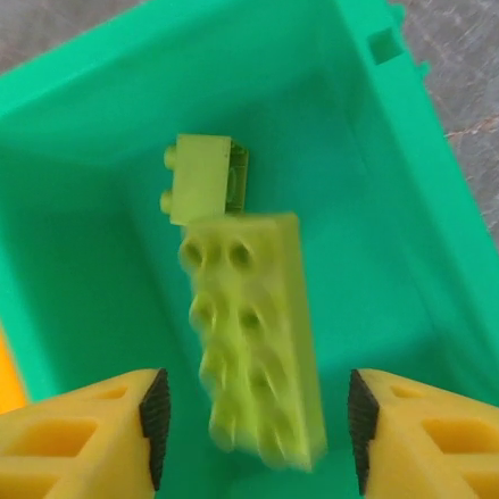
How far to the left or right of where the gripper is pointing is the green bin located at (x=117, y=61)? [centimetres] Taken left-right from the claw, the green bin located at (x=117, y=61) is located 3.7 centimeters to the left.
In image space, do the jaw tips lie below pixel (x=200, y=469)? No.
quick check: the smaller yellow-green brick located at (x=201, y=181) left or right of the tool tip The smaller yellow-green brick located at (x=201, y=181) lies to the gripper's left.
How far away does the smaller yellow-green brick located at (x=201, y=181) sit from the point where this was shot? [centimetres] The estimated depth of the smaller yellow-green brick located at (x=201, y=181) from the camera is 15.0 centimeters.
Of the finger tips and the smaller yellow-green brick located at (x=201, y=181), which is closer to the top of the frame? The smaller yellow-green brick located at (x=201, y=181) is nearer the top of the frame than the finger tips.
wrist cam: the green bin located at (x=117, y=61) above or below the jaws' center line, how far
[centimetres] In the wrist view, the vertical jog that puts the tool tip in line with the green bin located at (x=117, y=61) is 6.0 centimeters up.
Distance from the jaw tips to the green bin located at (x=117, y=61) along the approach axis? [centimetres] Projected onto the approach axis, the distance from the fingertips to the green bin located at (x=117, y=61) comes to 5.4 centimeters.
